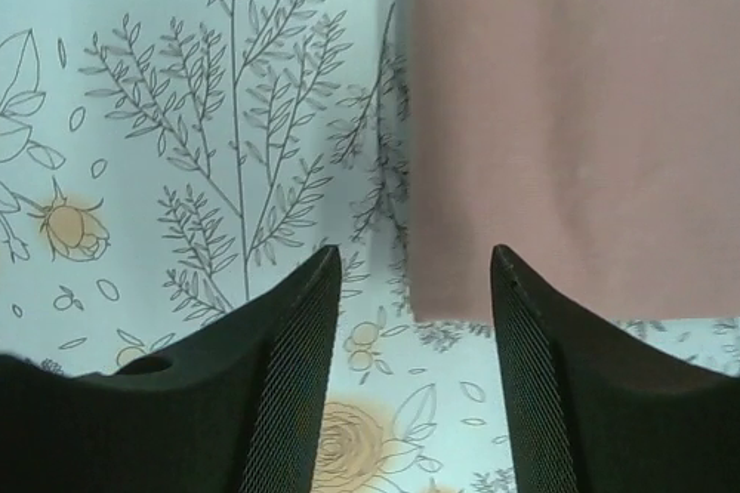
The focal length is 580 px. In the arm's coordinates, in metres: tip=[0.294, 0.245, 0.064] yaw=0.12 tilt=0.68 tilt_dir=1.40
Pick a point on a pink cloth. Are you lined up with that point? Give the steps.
Pink cloth: pixel (653, 17)
Going straight down, the gripper lands at: (383, 209)
Error right in the picture ≈ 0.086 m
Error up in the picture ≈ 0.062 m
Picture right, in the arm's axes = (cos(yaw), sin(yaw)) = (cos(0.12), sin(0.12)) = (0.993, 0.120)
Picture up, in the arm's axes = (-sin(yaw), cos(yaw)) = (-0.120, 0.993)
Move = error right × picture right + error up × picture up = 0.086 × (0.993, 0.120) + 0.062 × (-0.120, 0.993) = (0.078, 0.072) m
Goal = tip + move = (0.294, 0.245) + (0.078, 0.072) = (0.372, 0.317) m
Length of the move = √(0.078² + 0.072²) = 0.106 m
Lined up (within 0.02 m)? 0.106 ≥ 0.02, so no
